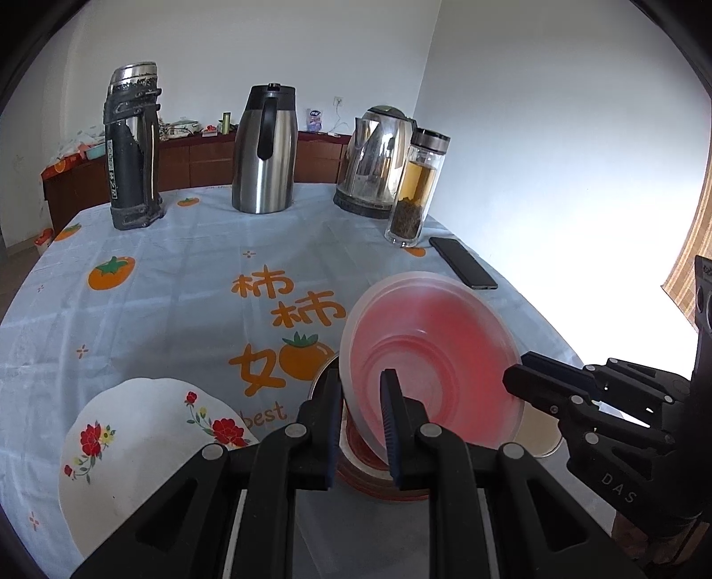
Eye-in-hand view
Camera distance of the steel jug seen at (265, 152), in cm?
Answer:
About 39.2 cm.
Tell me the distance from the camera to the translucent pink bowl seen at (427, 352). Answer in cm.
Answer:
About 18.6 cm.
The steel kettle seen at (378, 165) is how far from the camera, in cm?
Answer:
About 52.9 cm.
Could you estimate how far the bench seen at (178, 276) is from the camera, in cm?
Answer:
About 31.4 cm.
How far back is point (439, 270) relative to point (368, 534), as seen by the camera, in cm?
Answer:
About 31.0 cm.
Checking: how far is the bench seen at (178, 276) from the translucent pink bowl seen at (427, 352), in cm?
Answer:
About 32.9 cm.
